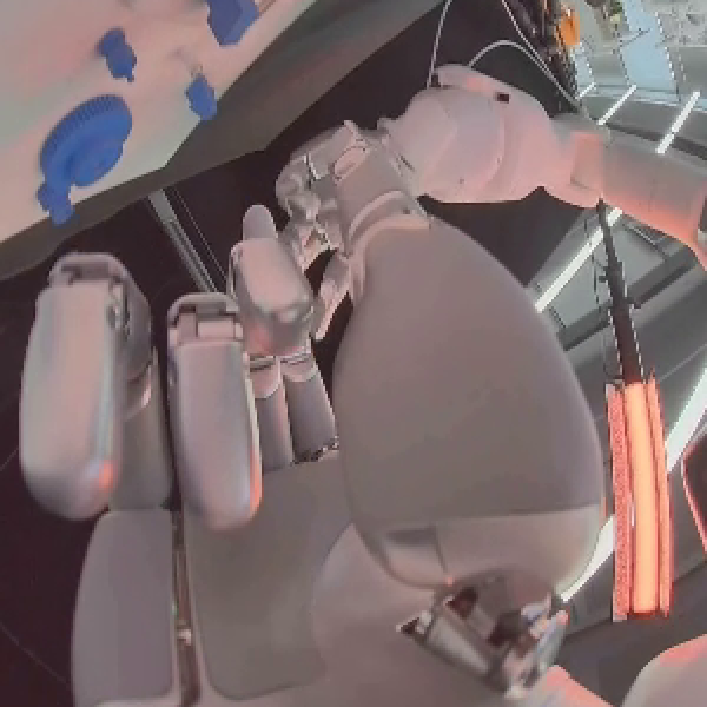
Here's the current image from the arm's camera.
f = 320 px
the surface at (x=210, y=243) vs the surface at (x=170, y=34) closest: The surface at (x=170, y=34).
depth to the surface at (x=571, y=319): 278.9 centimetres.
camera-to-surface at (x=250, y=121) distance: 40.5 centimetres.
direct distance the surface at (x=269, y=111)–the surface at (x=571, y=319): 332.5 centimetres.
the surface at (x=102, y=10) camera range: 6.9 centimetres.
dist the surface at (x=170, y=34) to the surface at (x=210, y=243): 97.2 centimetres.
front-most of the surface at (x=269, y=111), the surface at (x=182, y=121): The surface at (x=182, y=121).
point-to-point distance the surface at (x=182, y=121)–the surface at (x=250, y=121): 20.9 centimetres.
